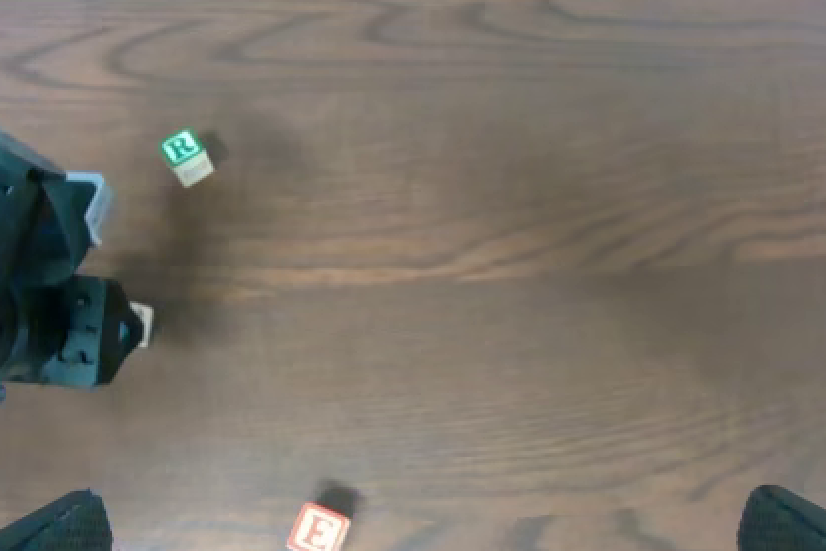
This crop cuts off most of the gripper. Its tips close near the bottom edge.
The forward distance from the fingertips along the gripper's axis to the red-faced wooden cube is 24.8 cm.
The sideways correction needed to align the end effector with the red-faced wooden cube is 6.2 cm to the left.
